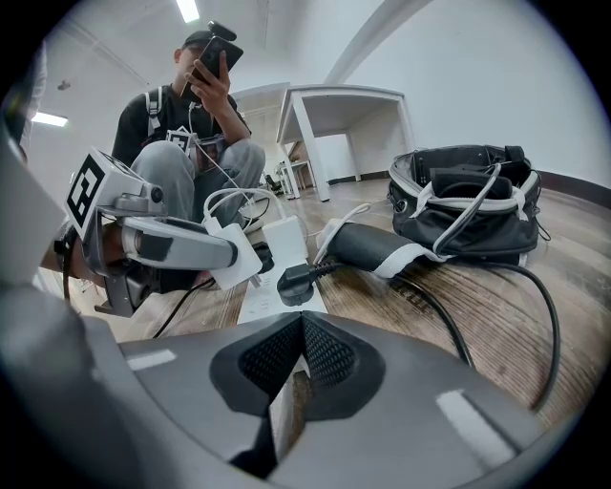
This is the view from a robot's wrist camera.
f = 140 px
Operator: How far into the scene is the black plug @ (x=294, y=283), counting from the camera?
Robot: Roughly 13.3 centimeters from the viewpoint.
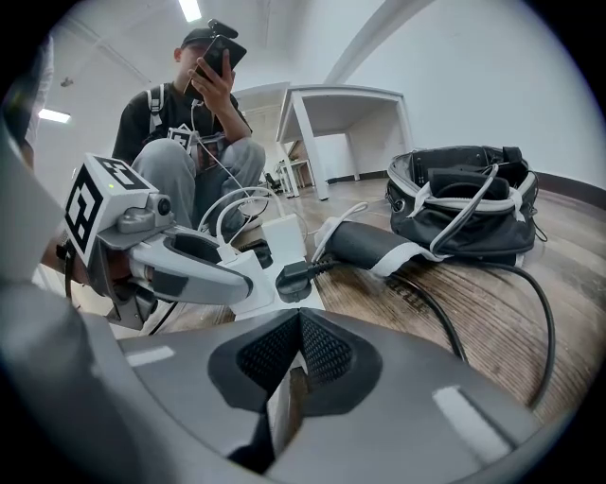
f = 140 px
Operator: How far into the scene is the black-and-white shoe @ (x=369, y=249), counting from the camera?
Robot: Roughly 10.3 centimeters from the viewpoint.
